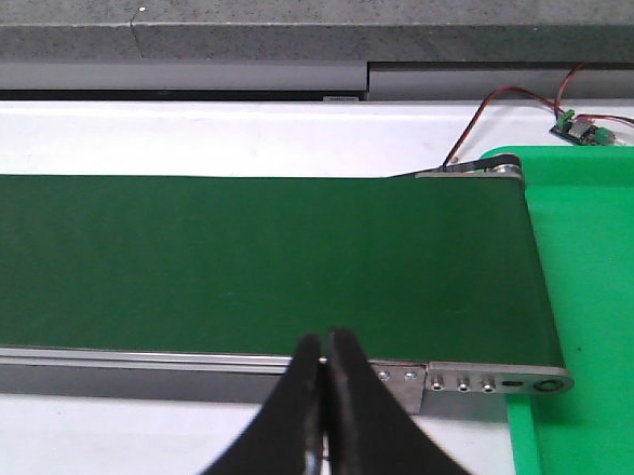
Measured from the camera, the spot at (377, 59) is 51.2 centimeters away.
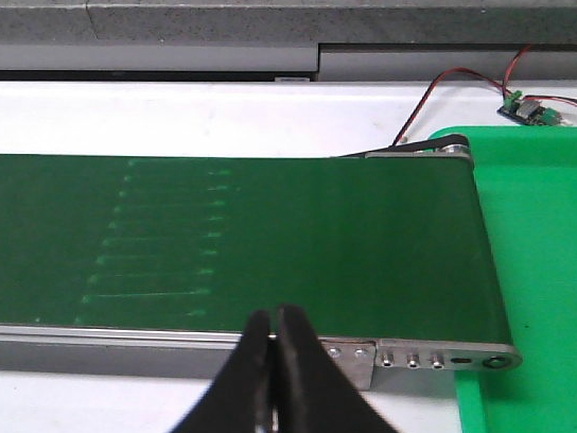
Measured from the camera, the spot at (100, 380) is 36.6 centimeters away.
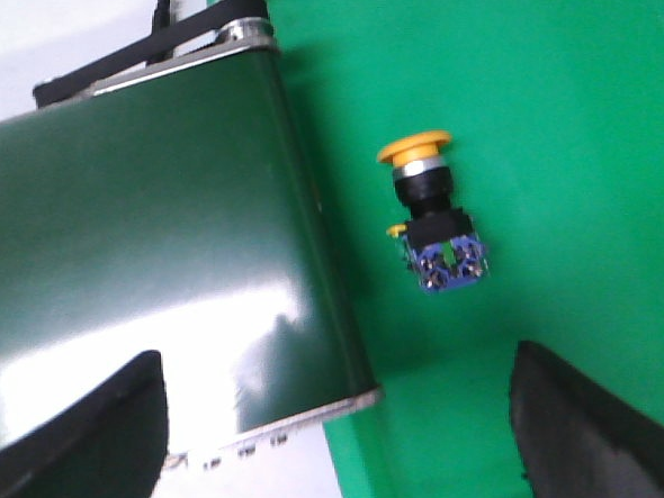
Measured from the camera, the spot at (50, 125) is 23.9 centimeters away.
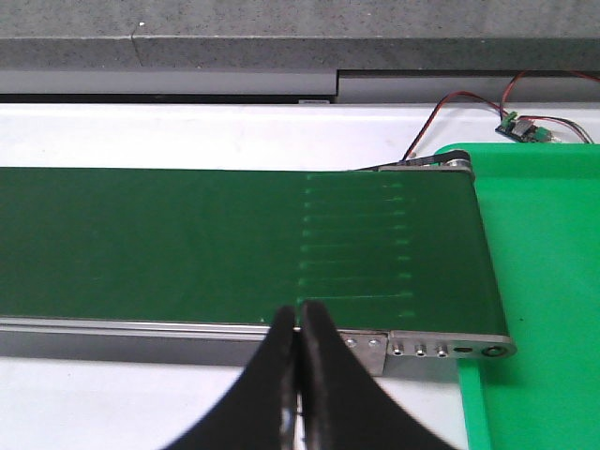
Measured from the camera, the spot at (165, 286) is 33.4 centimeters away.
